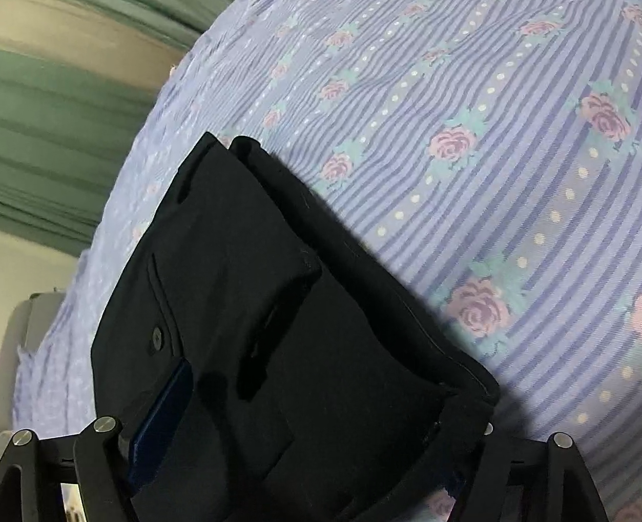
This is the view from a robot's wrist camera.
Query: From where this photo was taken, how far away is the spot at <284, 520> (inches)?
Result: 3.6 in
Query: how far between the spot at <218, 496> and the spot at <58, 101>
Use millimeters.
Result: 2197 mm
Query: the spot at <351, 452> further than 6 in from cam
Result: no
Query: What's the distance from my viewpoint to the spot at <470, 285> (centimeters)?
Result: 9.0 cm
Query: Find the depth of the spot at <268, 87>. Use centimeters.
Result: 23.9 cm
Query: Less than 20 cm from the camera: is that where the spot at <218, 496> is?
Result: yes
